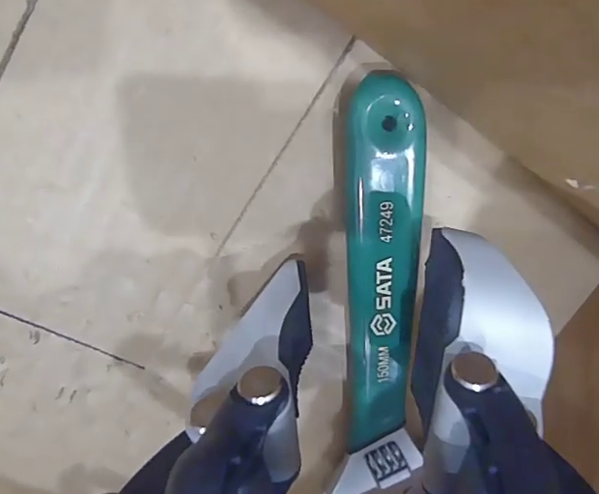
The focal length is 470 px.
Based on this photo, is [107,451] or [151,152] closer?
[151,152]

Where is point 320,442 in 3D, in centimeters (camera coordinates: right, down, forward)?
(0.7, 7.4, 17.5)

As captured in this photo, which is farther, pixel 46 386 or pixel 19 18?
pixel 46 386

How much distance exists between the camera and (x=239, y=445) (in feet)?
0.26

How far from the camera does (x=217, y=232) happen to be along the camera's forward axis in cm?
14.6

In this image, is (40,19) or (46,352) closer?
(40,19)

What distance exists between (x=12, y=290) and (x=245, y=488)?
102 millimetres

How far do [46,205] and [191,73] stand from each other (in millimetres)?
53

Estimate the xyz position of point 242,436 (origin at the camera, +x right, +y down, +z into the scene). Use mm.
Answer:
(-10, 32, 80)

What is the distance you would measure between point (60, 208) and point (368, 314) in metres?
0.09

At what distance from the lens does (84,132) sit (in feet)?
0.43

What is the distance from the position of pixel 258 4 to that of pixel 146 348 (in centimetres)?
10.7

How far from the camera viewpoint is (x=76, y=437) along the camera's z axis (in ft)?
0.51

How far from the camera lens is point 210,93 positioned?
0.13m

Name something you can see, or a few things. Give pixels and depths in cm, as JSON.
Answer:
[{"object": "green-handled steel wrench", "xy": [381, 205], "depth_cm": 12.6}]

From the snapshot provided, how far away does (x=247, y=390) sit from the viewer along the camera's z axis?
8.7 centimetres

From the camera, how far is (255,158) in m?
0.14

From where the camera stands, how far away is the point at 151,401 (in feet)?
0.52
